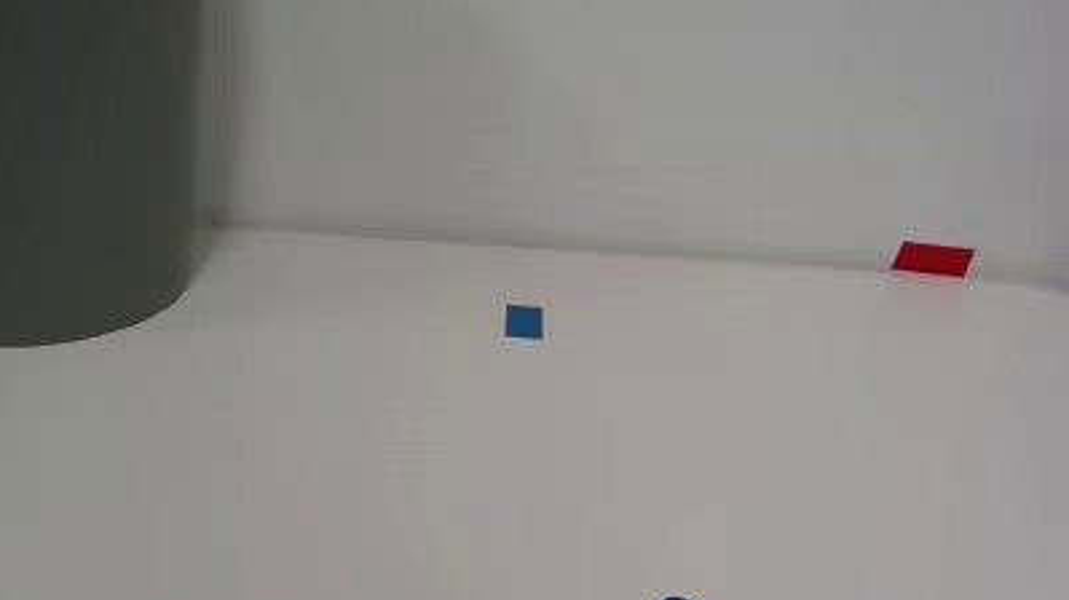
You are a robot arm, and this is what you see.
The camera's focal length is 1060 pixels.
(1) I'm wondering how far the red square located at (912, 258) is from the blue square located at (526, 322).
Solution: 27 centimeters
